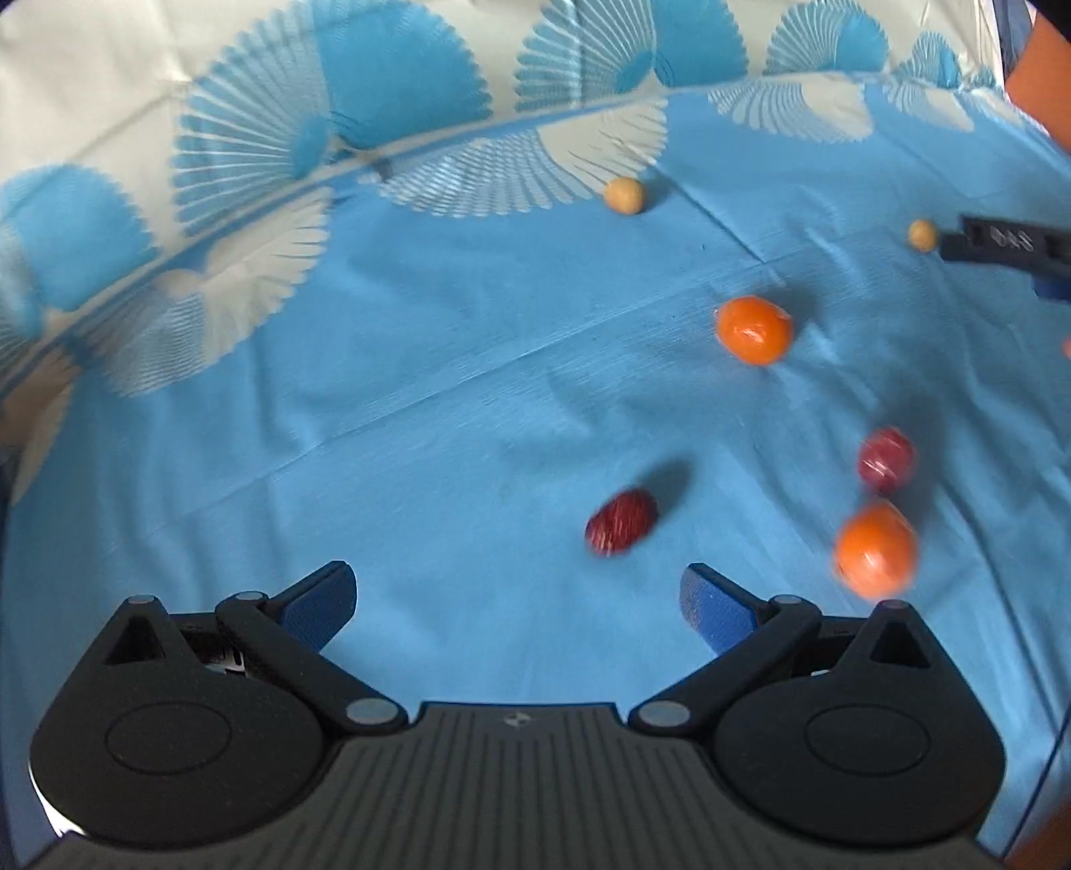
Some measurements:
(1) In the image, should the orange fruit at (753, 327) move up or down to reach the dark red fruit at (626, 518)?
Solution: down
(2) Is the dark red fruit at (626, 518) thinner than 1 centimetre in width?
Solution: Nope.
